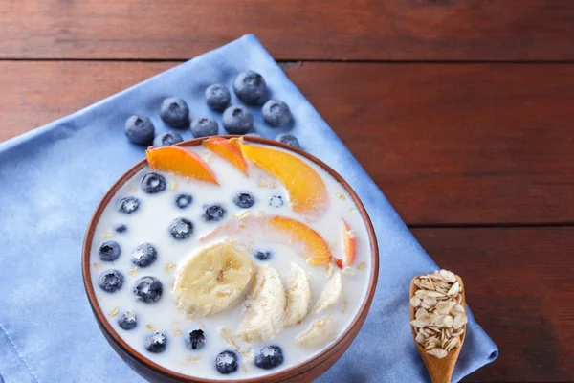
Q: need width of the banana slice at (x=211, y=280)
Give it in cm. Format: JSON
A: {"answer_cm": 3.8}
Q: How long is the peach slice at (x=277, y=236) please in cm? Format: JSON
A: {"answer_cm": 5.5}
